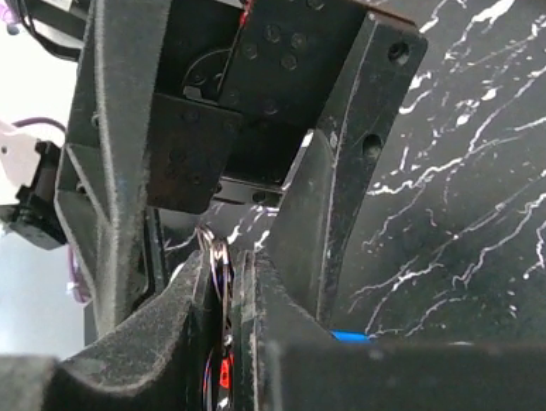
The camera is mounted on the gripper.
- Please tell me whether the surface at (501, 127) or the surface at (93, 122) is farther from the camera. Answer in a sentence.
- Between the surface at (501, 127) and the surface at (93, 122), the more distant from the lens is the surface at (501, 127).
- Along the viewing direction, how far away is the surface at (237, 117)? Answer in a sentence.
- In this image, the depth of the surface at (237, 117) is roughly 8.0 inches.
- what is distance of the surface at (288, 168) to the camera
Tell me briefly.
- The scene depth at the surface at (288, 168) is 9.3 inches.
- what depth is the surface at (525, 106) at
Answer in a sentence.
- Looking through the camera, the surface at (525, 106) is about 13.0 inches away.
